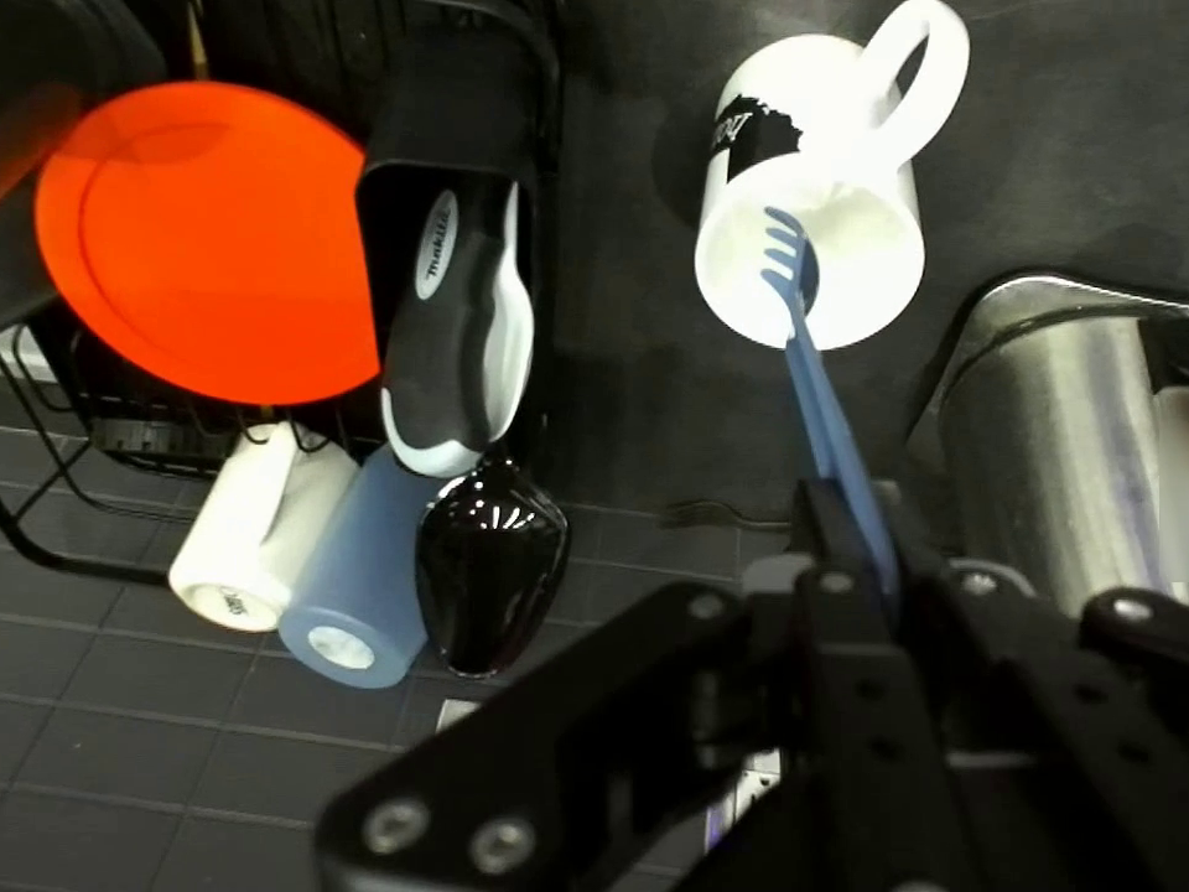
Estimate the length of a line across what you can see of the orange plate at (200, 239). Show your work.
Actual span ≈ 14.5 cm
Opposite edges: (191, 83), (215, 397)
Span in pixels = sqrt((215 - 191)^2 + (397 - 83)^2) = 315 px
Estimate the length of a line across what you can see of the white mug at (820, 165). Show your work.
Actual span ≈ 8.2 cm
Opposite edges: (712, 142), (913, 186)
Span in pixels = sqrt((913 - 712)^2 + (186 - 142)^2) = 206 px
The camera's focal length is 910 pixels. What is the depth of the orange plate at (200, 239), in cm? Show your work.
Depth = focal length * actual span / span in pixels = 910 * 14.5 / 315 = 41.9 cm
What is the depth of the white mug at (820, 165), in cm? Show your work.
Depth = focal length * actual span / span in pixels = 910 * 8.2 / 206 = 36.2 cm
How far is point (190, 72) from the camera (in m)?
0.386
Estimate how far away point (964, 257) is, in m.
0.462
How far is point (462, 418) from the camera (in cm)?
29.8
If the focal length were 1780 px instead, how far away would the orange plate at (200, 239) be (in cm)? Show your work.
Depth = focal length * actual span / span in pixels = 1780 * 14.5 / 315 = 81.9 cm
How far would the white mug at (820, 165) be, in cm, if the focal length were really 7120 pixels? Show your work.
Depth = focal length * actual span / span in pixels = 7120 * 8.2 / 206 = 283.4 cm
